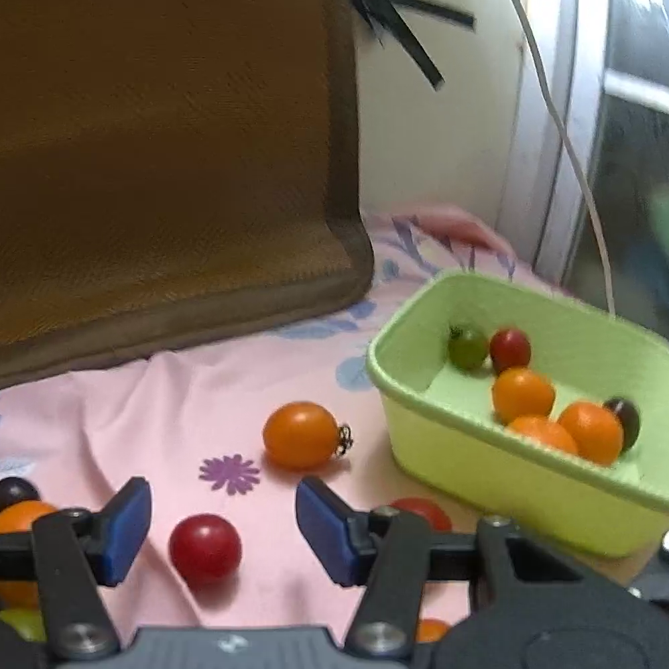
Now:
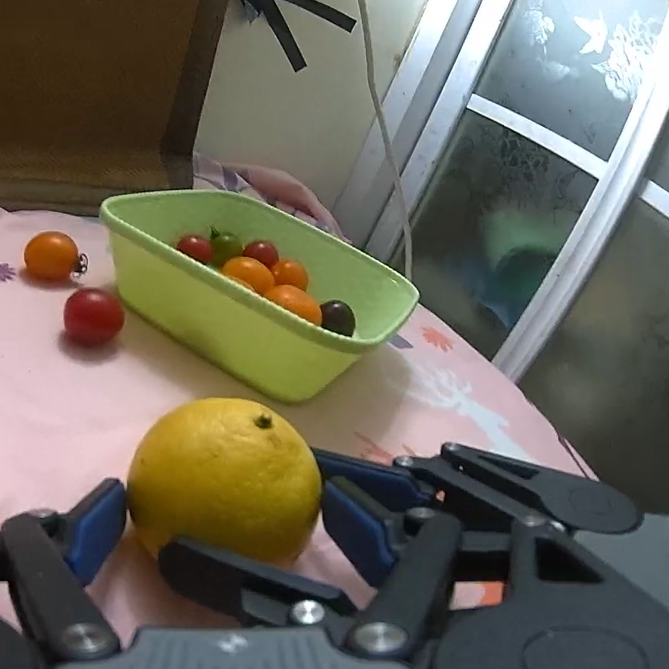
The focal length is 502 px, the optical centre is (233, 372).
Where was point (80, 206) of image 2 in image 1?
[268, 317]
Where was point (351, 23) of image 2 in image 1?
[470, 19]
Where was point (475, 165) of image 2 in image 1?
[631, 154]
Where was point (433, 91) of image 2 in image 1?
[564, 79]
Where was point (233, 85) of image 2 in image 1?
[379, 121]
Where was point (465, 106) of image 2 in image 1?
[603, 91]
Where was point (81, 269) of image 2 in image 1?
[345, 443]
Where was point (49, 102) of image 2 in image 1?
[187, 193]
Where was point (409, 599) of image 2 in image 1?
on the gripper
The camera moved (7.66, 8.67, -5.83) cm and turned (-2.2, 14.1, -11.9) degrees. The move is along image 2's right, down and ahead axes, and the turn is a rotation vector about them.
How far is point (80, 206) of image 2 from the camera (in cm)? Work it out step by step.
Same point in image 1: (268, 317)
Lens distortion: too large to triangulate
Estimated depth ≈ 39.1 cm
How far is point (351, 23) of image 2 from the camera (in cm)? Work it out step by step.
Same point in image 1: (470, 19)
Lens distortion: too large to triangulate
Estimated depth ≈ 47.2 cm
